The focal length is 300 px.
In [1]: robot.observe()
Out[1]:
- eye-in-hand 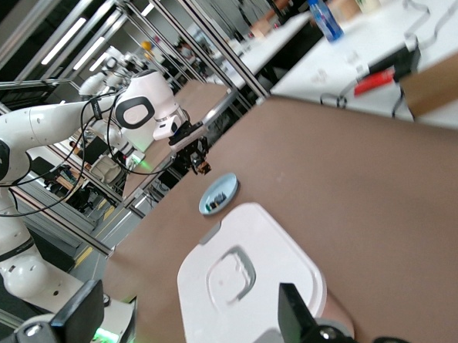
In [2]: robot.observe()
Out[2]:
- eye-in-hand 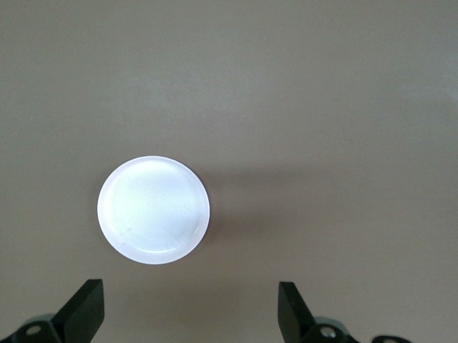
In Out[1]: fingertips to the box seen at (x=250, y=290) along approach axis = 11.0 inches
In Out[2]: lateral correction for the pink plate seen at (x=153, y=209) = left by 3.4 inches
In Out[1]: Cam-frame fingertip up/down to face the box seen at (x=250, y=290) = down
